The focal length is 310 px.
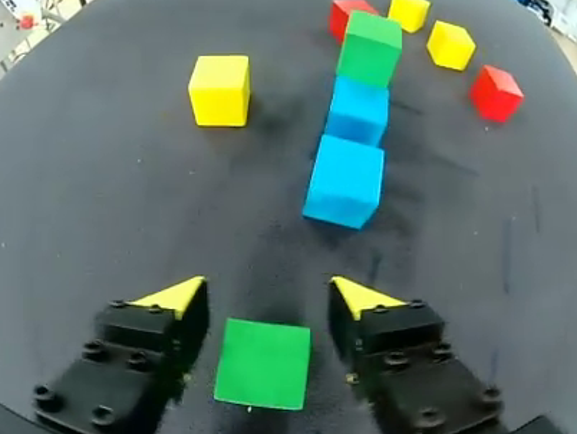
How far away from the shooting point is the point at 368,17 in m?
0.135

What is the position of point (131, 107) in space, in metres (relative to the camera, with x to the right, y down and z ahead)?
(-0.105, -0.071, 0.174)

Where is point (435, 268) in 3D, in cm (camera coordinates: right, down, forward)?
(7.5, 2.8, 14.2)

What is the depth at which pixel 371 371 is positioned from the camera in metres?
0.068

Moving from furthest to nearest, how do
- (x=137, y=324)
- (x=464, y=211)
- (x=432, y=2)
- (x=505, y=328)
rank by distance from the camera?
(x=432, y=2), (x=464, y=211), (x=505, y=328), (x=137, y=324)

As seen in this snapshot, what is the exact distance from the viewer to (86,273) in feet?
0.416

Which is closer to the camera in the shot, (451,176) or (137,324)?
(137,324)

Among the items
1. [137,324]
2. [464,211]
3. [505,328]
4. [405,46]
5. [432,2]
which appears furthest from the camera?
[432,2]

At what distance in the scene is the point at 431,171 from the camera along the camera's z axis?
0.546ft

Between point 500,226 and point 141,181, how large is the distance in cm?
21.1

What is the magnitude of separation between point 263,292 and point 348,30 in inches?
5.17

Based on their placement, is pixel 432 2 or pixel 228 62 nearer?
pixel 228 62

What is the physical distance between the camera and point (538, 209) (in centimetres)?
16.0

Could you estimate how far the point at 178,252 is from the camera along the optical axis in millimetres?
137

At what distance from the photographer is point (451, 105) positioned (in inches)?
7.65

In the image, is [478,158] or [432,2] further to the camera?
[432,2]

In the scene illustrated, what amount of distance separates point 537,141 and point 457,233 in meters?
0.143

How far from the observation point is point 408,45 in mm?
226

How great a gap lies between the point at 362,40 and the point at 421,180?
85 mm

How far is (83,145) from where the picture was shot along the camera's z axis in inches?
6.22

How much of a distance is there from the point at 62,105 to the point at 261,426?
243 millimetres

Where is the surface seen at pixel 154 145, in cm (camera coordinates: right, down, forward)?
(-7.9, -4.0, 16.2)

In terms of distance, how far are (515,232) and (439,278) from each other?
0.070 metres
